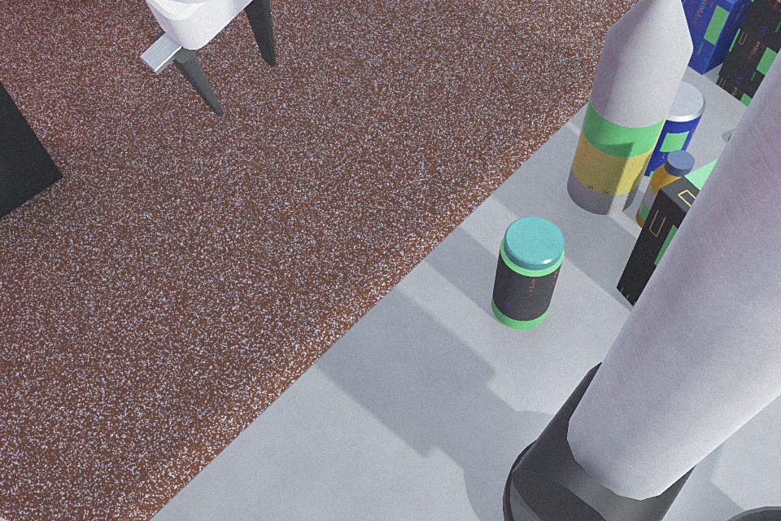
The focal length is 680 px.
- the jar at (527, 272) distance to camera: 2 feet
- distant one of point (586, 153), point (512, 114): point (512, 114)
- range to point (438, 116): 8 feet
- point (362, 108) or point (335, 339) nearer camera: point (335, 339)
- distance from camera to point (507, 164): 7 feet
